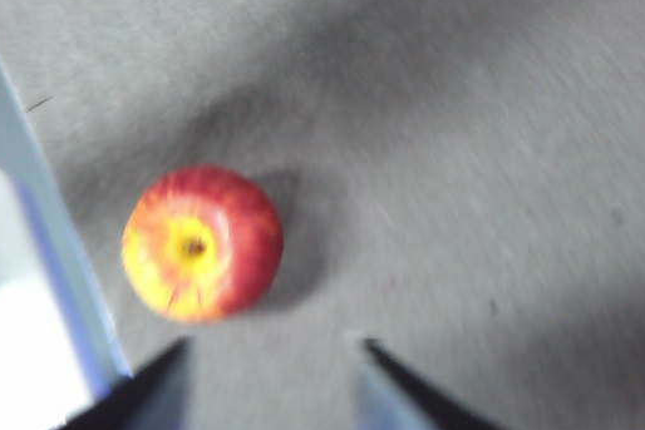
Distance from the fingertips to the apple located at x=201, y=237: 5.1 inches.
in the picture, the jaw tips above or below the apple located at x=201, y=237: Below.
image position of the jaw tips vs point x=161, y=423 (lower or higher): Higher.
